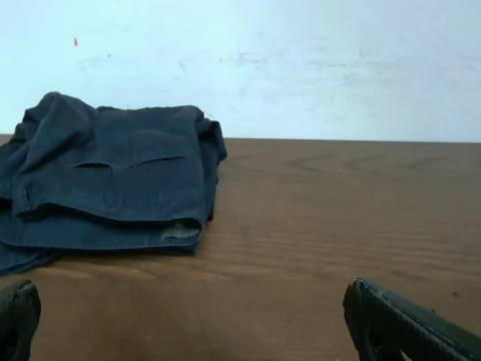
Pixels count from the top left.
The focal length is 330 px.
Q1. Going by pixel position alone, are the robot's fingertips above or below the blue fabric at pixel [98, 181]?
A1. below

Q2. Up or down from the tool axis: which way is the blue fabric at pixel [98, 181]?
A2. down

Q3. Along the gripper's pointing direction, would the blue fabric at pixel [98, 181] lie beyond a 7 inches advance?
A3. yes

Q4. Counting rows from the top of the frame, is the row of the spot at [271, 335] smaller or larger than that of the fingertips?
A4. larger

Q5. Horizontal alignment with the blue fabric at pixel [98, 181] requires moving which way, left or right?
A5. left

